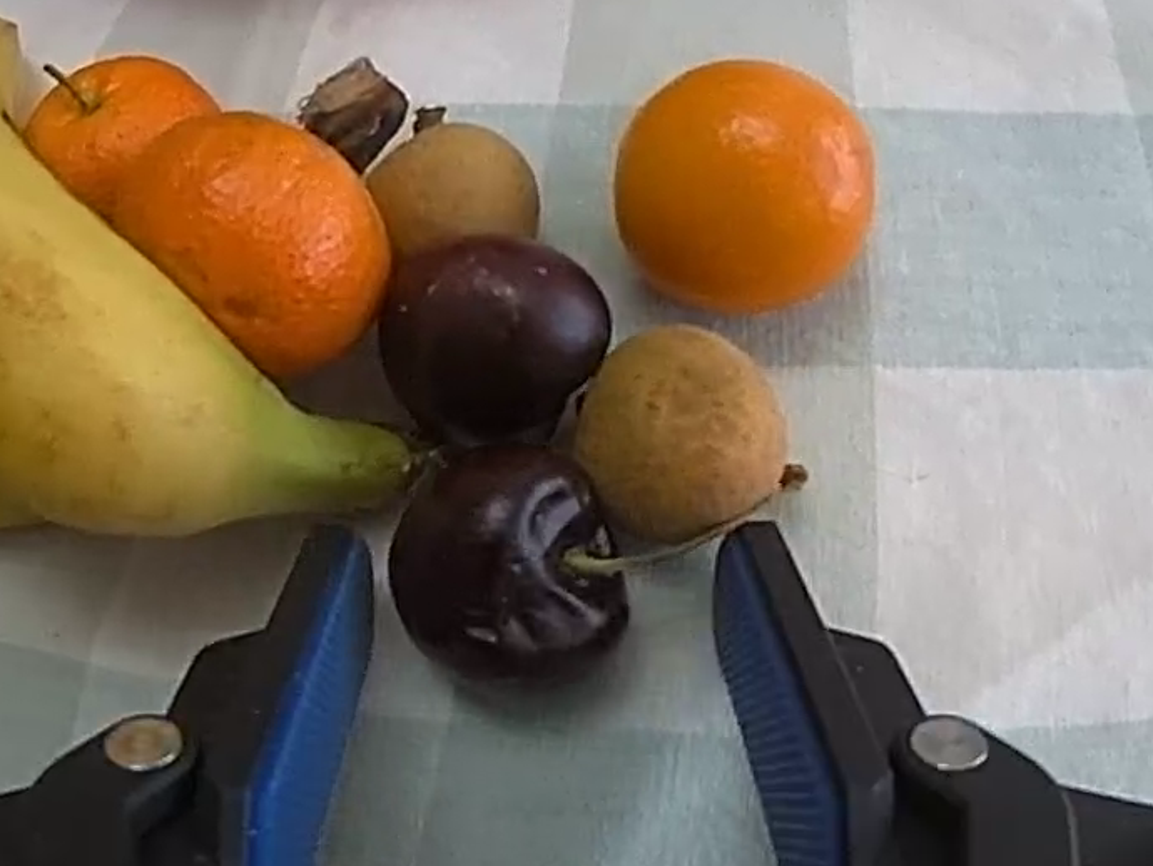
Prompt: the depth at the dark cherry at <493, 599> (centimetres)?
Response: 10.9 centimetres

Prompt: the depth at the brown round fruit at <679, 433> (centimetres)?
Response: 11.8 centimetres

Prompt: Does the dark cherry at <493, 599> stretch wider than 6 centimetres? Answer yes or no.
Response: no

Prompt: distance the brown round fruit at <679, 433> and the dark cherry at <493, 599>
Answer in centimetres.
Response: 2.9 centimetres

